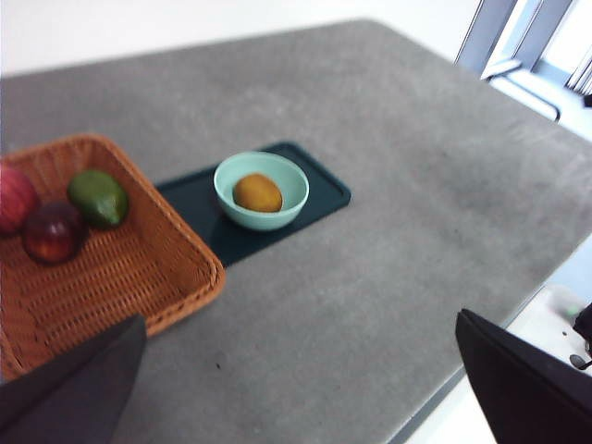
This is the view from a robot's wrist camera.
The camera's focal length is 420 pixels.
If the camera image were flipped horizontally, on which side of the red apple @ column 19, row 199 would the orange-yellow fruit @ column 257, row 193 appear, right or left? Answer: left
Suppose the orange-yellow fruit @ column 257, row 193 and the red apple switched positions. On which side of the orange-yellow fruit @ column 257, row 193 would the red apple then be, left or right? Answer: right
